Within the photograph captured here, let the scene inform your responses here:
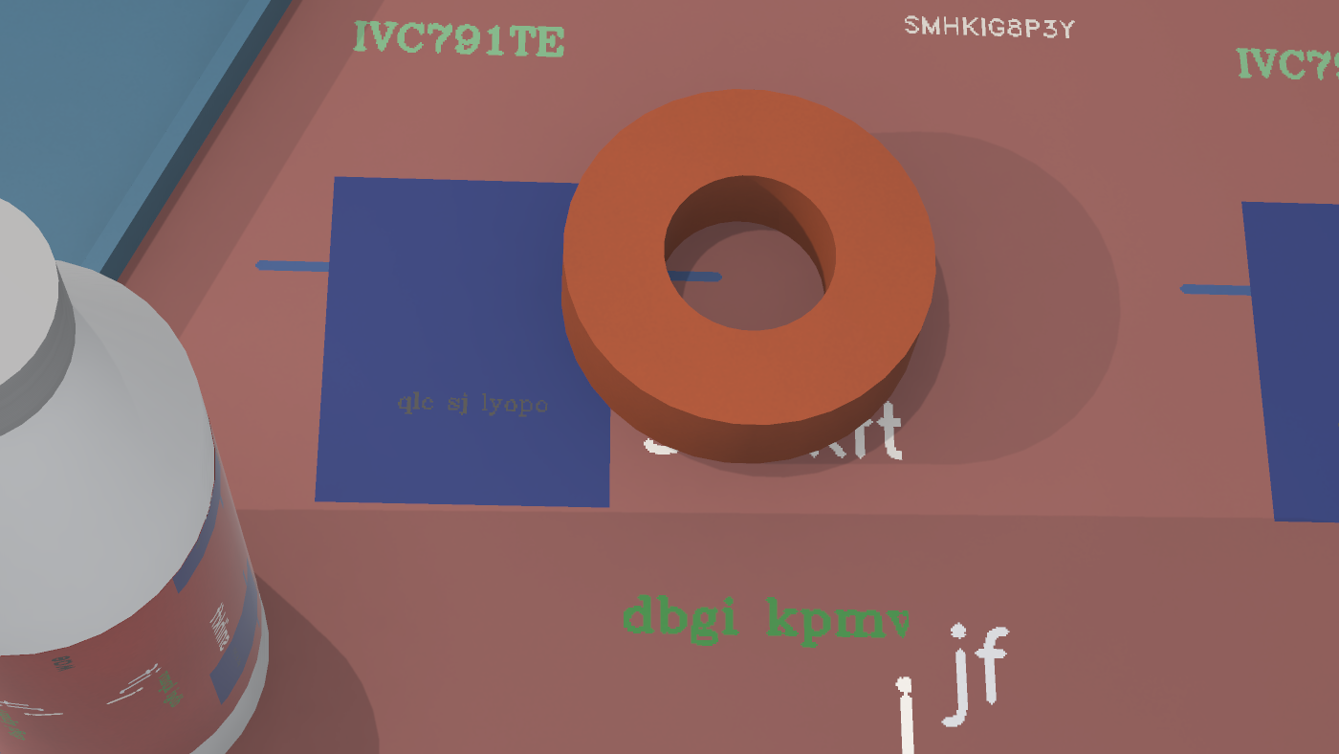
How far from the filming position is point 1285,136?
19.55 inches

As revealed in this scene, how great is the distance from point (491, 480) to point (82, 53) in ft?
0.391

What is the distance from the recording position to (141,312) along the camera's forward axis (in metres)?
0.347

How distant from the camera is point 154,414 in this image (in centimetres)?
33.6

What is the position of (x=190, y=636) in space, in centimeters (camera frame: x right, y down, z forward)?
(-7.3, 4.0, 37.7)

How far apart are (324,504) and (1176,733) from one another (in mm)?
160

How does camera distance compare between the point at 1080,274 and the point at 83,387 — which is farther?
the point at 1080,274

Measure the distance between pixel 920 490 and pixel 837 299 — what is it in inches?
1.54

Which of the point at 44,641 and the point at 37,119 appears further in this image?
the point at 37,119

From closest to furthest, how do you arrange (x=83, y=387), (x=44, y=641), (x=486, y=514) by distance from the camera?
(x=83, y=387) < (x=44, y=641) < (x=486, y=514)

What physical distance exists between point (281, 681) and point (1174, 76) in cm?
21.5

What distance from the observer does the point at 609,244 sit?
0.457 metres

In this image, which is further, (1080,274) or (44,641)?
(1080,274)

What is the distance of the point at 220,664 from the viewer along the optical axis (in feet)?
1.311

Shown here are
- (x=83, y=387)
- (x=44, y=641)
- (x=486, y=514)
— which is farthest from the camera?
(x=486, y=514)

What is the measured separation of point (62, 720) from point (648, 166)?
154 mm

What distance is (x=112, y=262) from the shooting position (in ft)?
1.517

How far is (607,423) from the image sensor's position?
463 mm

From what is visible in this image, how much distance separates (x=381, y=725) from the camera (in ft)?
1.436

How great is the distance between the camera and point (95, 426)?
0.325m

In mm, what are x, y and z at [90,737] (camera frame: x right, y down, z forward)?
(-91, 57, 389)

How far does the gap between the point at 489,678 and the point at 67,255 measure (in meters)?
0.115

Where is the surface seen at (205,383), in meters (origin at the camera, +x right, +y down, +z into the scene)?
(-0.086, 0.001, 0.462)
